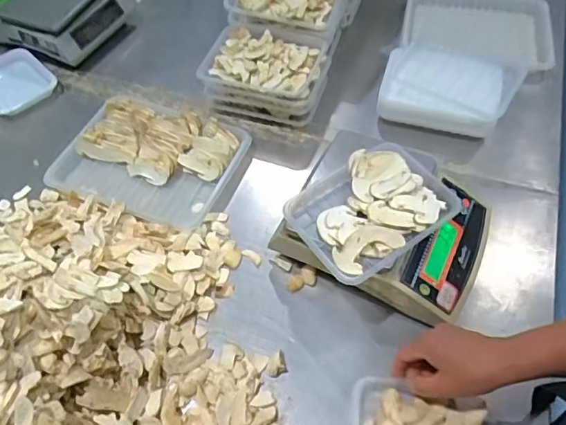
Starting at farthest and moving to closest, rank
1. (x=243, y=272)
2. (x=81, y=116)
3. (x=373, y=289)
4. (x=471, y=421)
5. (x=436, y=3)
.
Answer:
(x=436, y=3) > (x=81, y=116) > (x=243, y=272) > (x=373, y=289) > (x=471, y=421)

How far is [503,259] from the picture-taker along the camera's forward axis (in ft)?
2.165

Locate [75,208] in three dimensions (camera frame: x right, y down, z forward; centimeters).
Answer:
(-29.1, -0.6, 69.4)

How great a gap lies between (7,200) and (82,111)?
197mm

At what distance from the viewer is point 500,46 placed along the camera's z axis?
97.8 cm

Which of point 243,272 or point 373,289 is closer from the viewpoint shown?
point 373,289

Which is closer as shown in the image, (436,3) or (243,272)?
(243,272)

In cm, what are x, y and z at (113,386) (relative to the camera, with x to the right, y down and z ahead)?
(-18.7, 19.2, 54.6)

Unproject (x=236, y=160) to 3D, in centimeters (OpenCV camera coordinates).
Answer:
(-7.0, -7.7, 74.4)

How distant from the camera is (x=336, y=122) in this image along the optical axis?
0.815 metres

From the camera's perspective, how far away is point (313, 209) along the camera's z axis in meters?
0.604

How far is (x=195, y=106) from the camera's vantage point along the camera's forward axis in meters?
0.861

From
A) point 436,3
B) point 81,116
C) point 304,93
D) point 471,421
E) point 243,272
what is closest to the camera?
point 471,421

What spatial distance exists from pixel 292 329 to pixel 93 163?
410 mm

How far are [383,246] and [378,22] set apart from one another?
59.1 cm

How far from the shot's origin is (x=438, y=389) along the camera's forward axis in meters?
0.503

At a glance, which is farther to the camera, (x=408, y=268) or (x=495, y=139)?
(x=495, y=139)

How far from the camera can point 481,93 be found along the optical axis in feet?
2.456

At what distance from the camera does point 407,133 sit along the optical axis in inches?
31.49

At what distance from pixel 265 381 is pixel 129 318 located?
0.178 m

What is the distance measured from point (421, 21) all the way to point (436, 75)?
0.277m

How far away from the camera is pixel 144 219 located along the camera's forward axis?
0.693 meters

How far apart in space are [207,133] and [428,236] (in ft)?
1.253
